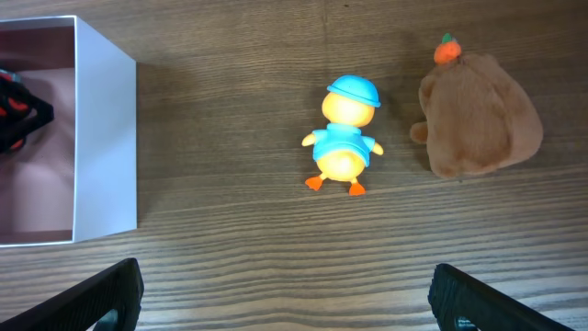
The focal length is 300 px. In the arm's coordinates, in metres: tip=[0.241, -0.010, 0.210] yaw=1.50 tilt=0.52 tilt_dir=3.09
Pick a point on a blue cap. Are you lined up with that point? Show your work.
Blue cap: at (352, 86)
Spot straight below the gripper: (294, 216)
Offset right in the picture ≈ 0.053 m
Offset up in the picture ≈ 0.124 m
Picture right, in the arm's axes = (cos(yaw), sin(yaw)) = (cos(1.50), sin(1.50)) = (0.071, 0.997)
Picture up, in the arm's axes = (-sin(yaw), cos(yaw)) = (-0.997, 0.071)
Move = offset right * picture right + offset up * picture up = 0.053 * (0.071, 0.997) + 0.124 * (-0.997, 0.071) = (-0.120, 0.062) m
New position = tip + move = (0.241, -0.010) + (-0.120, 0.062) = (0.121, 0.052) m
Distance to move = sqrt((-0.120)^2 + 0.062^2) = 0.135 m
Lined up (within 0.02 m)? 0.135 >= 0.02, so no
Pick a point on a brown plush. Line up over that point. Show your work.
Brown plush: at (480, 132)
Spot straight below the gripper: (294, 216)
Offset right in the picture ≈ 0.153 m
Offset up in the picture ≈ 0.075 m
Picture right, in the arm's axes = (cos(yaw), sin(yaw)) = (cos(1.50), sin(1.50)) = (0.071, 0.997)
Picture up, in the arm's axes = (-sin(yaw), cos(yaw)) = (-0.997, 0.071)
Move = offset right * picture right + offset up * picture up = 0.153 * (0.071, 0.997) + 0.075 * (-0.997, 0.071) = (-0.064, 0.158) m
New position = tip + move = (0.241, -0.010) + (-0.064, 0.158) = (0.177, 0.148) m
Distance to move = sqrt((-0.064)^2 + 0.158^2) = 0.170 m
Lined up already (within 0.02 m)? 0.170 >= 0.02, so no
